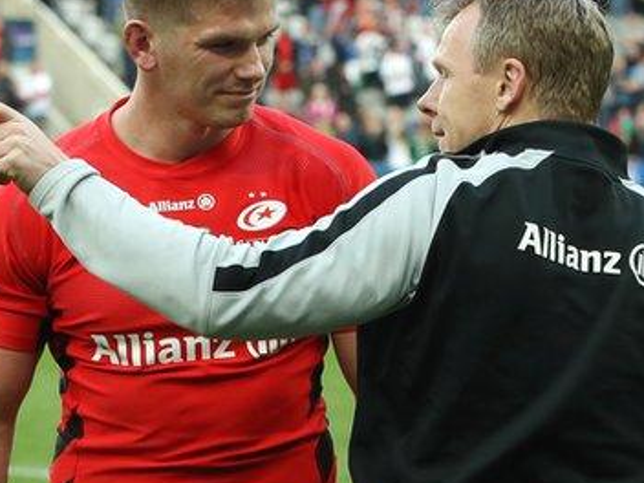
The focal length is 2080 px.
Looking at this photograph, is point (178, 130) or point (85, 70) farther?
point (85, 70)

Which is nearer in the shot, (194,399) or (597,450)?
(597,450)

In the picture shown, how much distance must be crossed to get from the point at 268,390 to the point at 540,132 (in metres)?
1.04

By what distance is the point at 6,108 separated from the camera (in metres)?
3.27

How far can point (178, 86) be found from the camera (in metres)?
4.11

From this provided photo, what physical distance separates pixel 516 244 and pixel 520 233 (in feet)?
0.06

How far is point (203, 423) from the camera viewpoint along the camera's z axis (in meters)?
4.08

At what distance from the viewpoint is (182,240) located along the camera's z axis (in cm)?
317

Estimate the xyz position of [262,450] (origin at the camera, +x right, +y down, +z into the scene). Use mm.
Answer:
(-118, 414, 4116)

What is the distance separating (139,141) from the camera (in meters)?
4.23

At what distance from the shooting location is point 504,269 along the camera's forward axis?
125 inches

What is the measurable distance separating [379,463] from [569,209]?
0.51m

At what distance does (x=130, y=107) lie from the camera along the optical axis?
14.1 ft

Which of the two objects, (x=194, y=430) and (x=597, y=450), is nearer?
(x=597, y=450)

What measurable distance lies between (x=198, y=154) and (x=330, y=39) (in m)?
27.2

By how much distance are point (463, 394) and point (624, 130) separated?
89.1ft

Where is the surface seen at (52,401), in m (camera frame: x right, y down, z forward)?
(-1.65, 0.98, 12.75)

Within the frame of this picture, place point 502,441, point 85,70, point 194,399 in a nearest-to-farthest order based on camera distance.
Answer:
point 502,441 < point 194,399 < point 85,70

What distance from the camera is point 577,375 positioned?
323cm

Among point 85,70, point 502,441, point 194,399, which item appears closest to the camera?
point 502,441

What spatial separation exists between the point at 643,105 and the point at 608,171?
1101 inches

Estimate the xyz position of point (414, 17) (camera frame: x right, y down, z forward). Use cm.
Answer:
(146, -355, 3285)

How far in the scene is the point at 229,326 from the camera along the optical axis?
10.5ft
